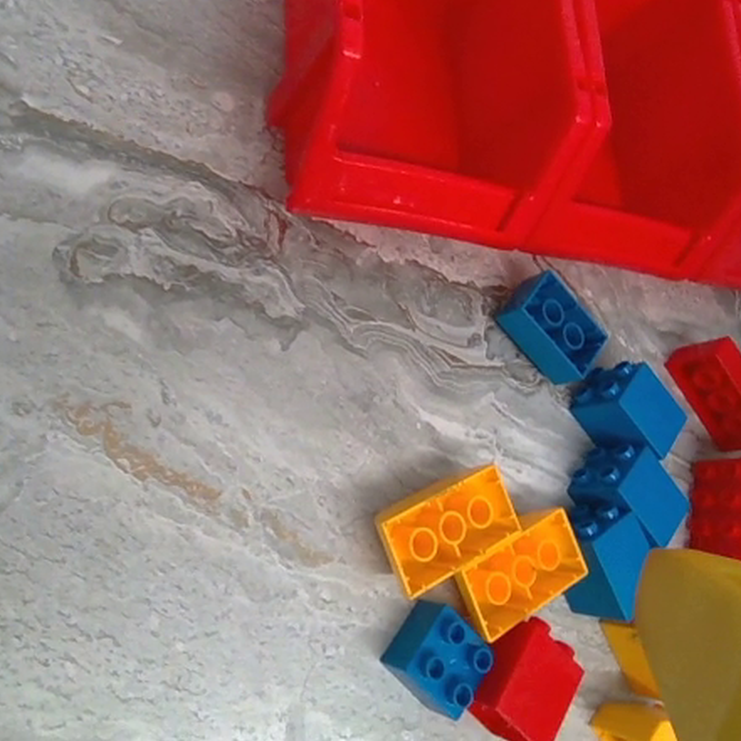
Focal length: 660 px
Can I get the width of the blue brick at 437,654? 3.8cm
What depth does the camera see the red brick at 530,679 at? 26.0cm
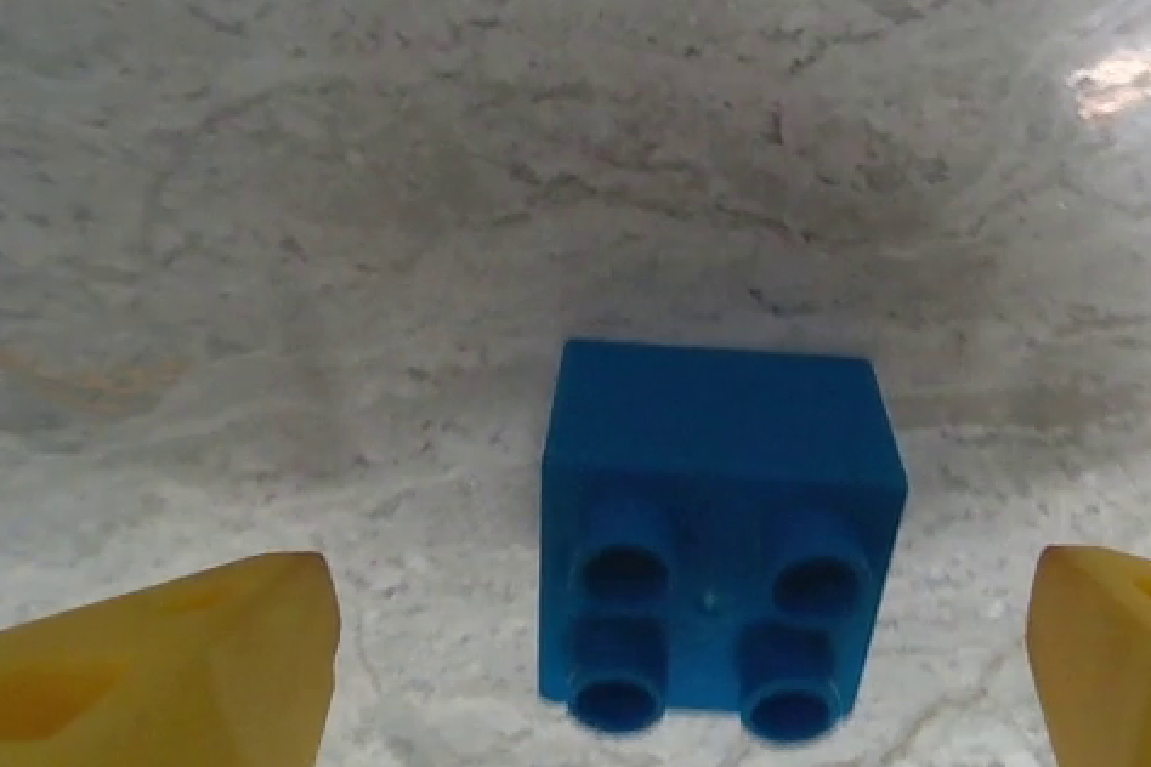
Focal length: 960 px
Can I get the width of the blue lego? 3.1cm
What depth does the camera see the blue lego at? 8.4cm
